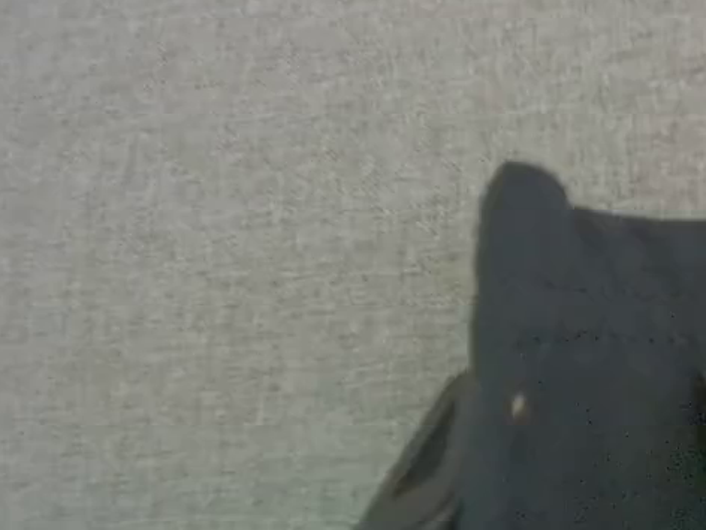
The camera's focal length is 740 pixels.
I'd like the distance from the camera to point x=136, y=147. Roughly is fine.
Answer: Approximately 17 cm.
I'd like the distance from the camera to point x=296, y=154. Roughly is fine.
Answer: Approximately 15 cm.
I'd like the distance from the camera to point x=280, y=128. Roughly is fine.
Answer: Approximately 15 cm.
